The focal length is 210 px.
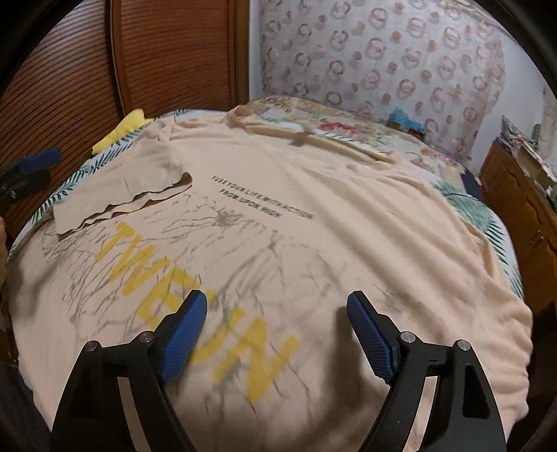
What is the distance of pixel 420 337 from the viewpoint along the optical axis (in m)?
0.11

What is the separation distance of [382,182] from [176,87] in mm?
986

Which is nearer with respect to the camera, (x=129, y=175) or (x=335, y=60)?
(x=129, y=175)

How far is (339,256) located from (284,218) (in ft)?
0.17

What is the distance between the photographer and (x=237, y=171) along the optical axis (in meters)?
0.21

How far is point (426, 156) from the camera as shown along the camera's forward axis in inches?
34.69

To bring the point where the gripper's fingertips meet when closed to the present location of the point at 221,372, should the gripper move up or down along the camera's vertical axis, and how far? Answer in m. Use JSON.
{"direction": "down", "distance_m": 0.037}

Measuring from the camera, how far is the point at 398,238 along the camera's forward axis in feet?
0.53

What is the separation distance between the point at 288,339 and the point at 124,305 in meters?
0.11

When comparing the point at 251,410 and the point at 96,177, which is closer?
the point at 251,410

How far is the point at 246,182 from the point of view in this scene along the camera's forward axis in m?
0.20

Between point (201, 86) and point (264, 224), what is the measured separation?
1.08m

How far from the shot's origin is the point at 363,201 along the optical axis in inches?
7.40

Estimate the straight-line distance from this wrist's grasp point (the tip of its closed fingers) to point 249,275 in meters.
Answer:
0.02

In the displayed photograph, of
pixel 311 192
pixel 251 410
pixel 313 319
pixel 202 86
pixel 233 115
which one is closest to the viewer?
pixel 251 410

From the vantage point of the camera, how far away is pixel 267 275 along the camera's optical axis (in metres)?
0.14

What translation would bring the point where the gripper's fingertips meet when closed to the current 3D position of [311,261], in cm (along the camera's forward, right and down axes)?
(2.0, 2.2, -1.9)

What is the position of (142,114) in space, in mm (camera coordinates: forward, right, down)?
(500, -416, -380)

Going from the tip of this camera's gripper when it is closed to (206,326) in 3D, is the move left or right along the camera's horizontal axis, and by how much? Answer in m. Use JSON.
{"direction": "left", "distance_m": 0.042}

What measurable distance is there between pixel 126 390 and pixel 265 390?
0.08 metres

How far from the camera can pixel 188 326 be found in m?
0.09

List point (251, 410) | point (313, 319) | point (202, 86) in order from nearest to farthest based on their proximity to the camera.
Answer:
1. point (251, 410)
2. point (313, 319)
3. point (202, 86)

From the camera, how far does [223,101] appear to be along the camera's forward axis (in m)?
1.05

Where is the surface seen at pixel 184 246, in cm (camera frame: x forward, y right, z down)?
(15.1, -6.8, 0.7)

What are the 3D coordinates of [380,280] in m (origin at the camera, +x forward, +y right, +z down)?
(0.139, 0.073, 0.031)

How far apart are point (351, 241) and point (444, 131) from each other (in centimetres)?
196.4

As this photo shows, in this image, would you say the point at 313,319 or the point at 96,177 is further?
the point at 96,177
